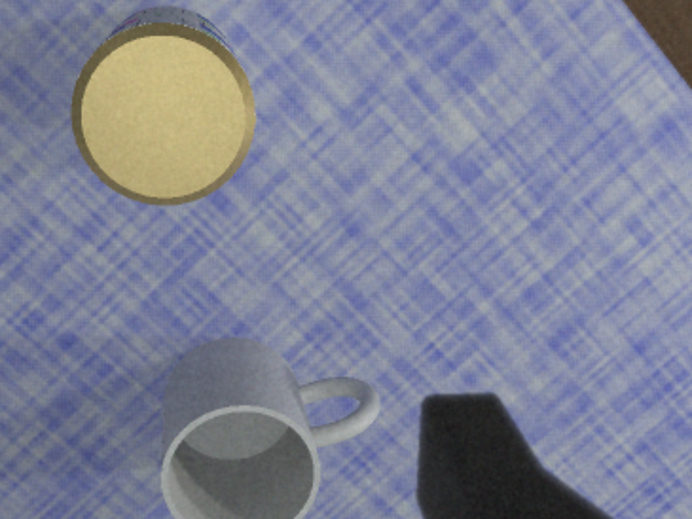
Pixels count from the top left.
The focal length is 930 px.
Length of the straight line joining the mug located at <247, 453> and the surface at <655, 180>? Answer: 26.0 centimetres
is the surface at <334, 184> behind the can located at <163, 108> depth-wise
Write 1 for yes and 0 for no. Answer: 1
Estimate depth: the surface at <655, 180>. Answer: 49.9 centimetres
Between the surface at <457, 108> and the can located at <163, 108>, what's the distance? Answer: 18.9 centimetres
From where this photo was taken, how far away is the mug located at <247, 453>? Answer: 50.5 centimetres
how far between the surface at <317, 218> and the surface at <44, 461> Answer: 19.7 centimetres
